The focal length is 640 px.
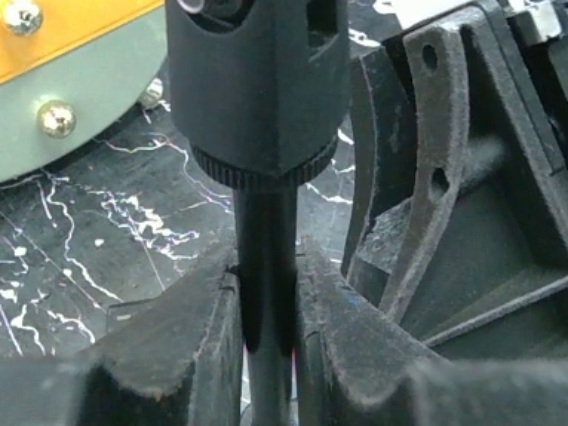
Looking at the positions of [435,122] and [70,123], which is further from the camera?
[70,123]

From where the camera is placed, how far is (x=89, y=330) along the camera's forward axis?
0.369 meters

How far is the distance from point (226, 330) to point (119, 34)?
334 millimetres

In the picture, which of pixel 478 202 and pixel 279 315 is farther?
pixel 478 202

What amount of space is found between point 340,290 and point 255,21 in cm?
4.9

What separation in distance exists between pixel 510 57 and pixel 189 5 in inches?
4.33

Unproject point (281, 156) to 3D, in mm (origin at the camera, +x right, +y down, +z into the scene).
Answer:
(0, -7, 83)

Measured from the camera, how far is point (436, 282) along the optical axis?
0.566ft

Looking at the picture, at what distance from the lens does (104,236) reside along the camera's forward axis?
406 mm

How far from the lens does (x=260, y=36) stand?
0.072m

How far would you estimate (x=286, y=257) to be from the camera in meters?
0.106

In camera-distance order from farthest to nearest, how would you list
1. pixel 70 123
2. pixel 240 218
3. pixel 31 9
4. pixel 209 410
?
1. pixel 70 123
2. pixel 31 9
3. pixel 240 218
4. pixel 209 410

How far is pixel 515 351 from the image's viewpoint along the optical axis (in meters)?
0.177

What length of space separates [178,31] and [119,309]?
0.308 m

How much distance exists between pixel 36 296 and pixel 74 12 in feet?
0.546

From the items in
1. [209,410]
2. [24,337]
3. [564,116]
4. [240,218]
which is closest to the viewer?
[209,410]

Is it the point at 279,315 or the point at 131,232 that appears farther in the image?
the point at 131,232

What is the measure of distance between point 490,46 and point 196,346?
11.2 centimetres

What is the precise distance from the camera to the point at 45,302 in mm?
379

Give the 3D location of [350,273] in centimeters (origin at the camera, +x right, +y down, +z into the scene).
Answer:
(2.1, 1.9, 20.4)

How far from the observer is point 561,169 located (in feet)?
0.547

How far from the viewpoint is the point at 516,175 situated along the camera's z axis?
0.167m

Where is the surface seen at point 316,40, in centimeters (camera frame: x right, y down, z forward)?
(0.4, -2.1, 7.8)
